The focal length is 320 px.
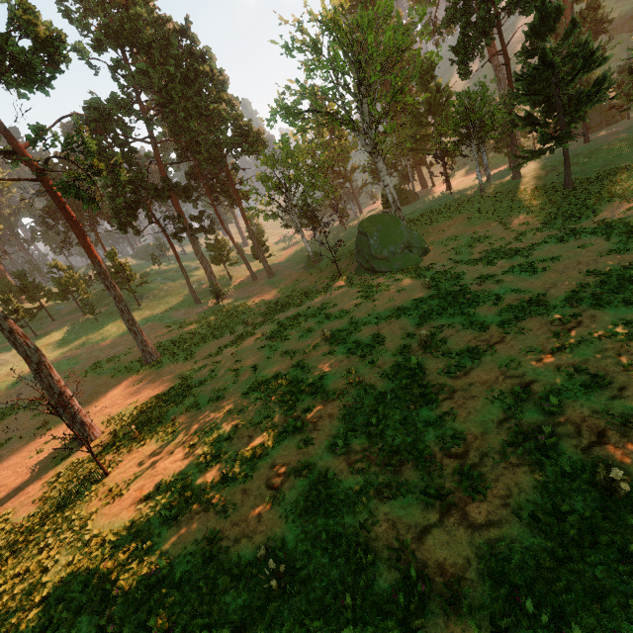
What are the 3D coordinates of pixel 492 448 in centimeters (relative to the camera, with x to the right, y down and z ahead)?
(515, 388, 929)

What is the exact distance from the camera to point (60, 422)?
22703mm

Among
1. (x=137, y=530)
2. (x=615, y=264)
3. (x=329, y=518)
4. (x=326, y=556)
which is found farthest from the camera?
(x=615, y=264)

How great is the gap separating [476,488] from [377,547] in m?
3.00

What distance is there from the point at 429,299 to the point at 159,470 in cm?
1726

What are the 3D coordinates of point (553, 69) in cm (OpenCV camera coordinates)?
(1836, -1913, 2453)

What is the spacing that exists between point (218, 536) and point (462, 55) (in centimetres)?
4012

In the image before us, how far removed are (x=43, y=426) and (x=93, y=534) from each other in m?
15.9

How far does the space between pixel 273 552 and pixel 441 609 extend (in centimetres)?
423

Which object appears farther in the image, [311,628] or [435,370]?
[435,370]

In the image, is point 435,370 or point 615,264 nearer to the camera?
point 435,370

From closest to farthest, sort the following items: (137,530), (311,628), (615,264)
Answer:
(311,628) → (137,530) → (615,264)

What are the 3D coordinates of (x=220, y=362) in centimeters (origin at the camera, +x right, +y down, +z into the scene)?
(-706, 337, 2319)

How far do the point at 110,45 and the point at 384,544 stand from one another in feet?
155

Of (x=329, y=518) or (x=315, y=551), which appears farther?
(x=329, y=518)

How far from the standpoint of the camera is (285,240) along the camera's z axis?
3007 inches

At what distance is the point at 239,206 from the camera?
41.8 metres

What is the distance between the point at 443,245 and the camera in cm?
2972

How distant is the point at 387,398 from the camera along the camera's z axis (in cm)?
1268

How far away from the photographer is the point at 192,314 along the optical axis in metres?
38.7

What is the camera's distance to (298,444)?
1227 centimetres

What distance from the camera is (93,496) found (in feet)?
45.5

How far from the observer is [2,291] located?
49.9m
